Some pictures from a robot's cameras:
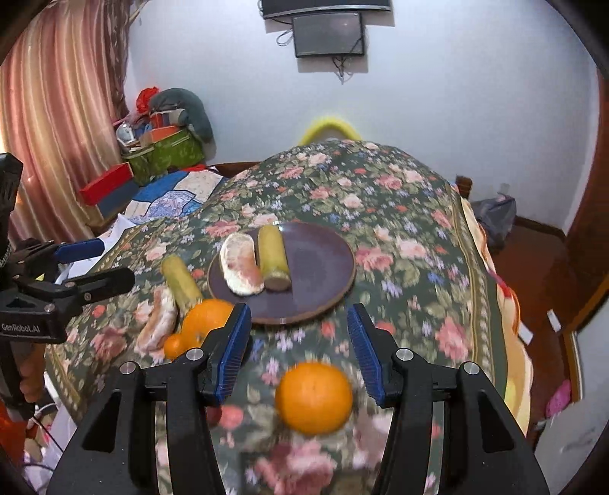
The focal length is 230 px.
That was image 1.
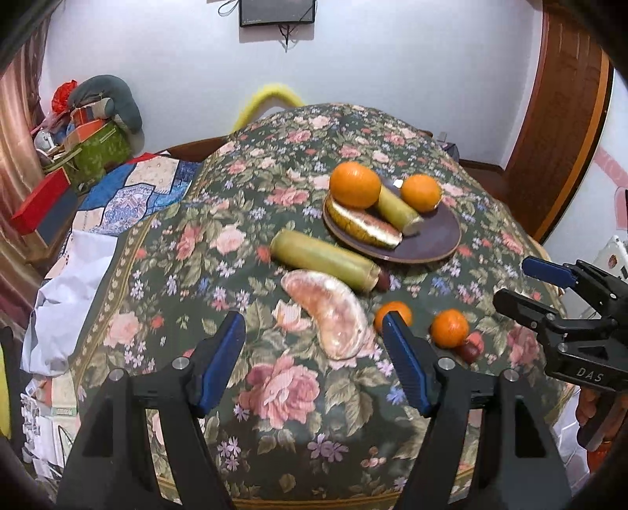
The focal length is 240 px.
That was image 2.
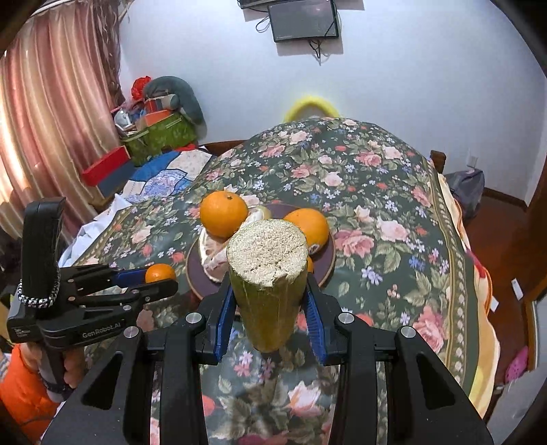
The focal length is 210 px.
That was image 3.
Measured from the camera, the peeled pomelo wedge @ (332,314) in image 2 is 207 mm away.
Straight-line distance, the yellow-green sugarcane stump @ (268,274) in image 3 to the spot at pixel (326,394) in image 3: 150 mm.
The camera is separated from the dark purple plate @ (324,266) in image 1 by 307 mm.
